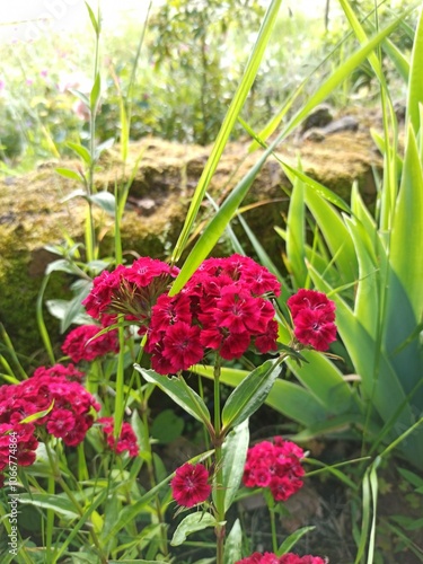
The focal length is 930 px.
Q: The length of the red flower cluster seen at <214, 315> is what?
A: 7.4 centimeters.
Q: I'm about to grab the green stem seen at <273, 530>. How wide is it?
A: 0.3 centimeters.
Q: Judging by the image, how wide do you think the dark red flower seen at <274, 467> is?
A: 3.7 centimeters.
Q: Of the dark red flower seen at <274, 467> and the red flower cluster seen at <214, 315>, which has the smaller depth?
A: The red flower cluster.
